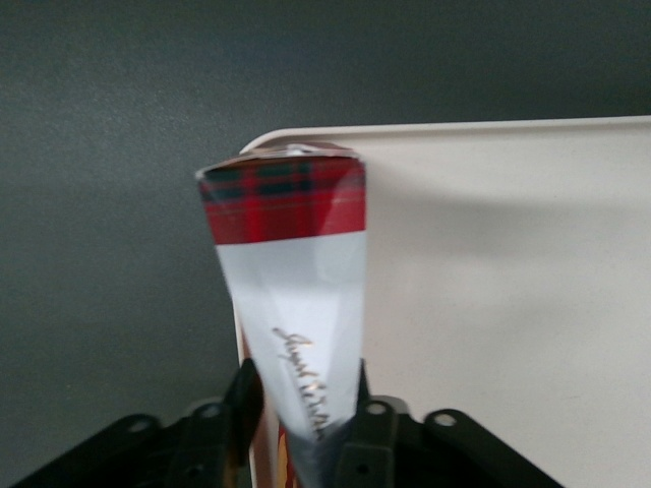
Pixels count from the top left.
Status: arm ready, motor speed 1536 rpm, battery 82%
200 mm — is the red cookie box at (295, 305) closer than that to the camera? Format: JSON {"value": true}
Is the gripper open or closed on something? The gripper is closed around a package.
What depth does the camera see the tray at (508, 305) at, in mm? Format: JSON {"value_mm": 221}
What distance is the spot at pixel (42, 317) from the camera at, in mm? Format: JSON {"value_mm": 215}
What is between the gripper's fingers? A white package with a red tartan end
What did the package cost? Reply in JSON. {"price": null, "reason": "can't tell from the photo"}
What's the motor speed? 1536 rpm
